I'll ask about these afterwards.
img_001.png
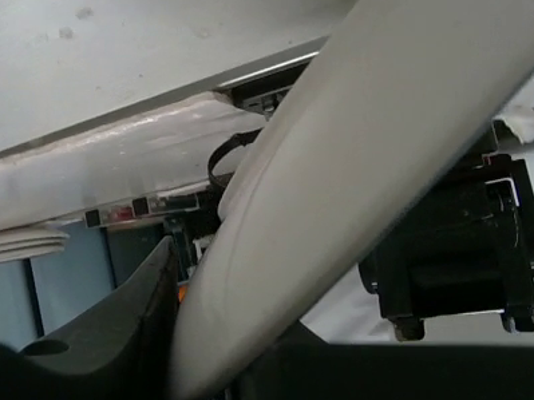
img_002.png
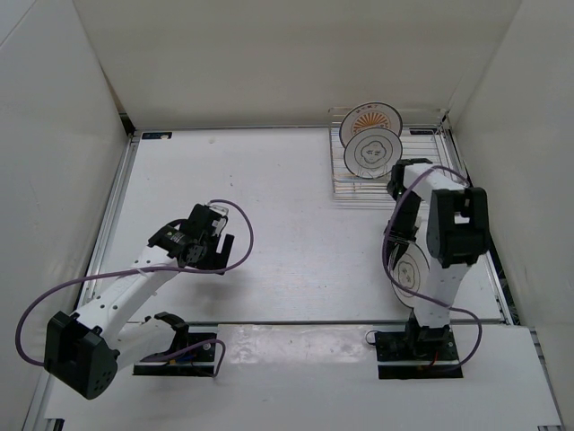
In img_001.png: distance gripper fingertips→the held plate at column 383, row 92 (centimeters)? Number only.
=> 8.8
